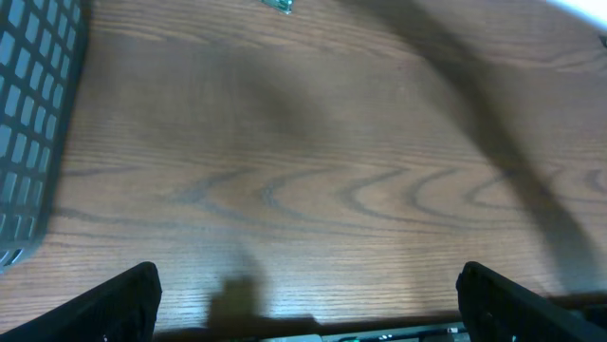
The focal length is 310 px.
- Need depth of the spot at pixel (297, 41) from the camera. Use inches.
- 18.0 in
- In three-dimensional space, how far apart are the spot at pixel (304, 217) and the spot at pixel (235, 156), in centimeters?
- 12.1 cm
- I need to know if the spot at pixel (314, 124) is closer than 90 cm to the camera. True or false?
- true
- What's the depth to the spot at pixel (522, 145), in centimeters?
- 50.0 cm
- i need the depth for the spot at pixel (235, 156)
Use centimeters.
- 40.7 cm
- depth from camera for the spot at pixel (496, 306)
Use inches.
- 2.8 in
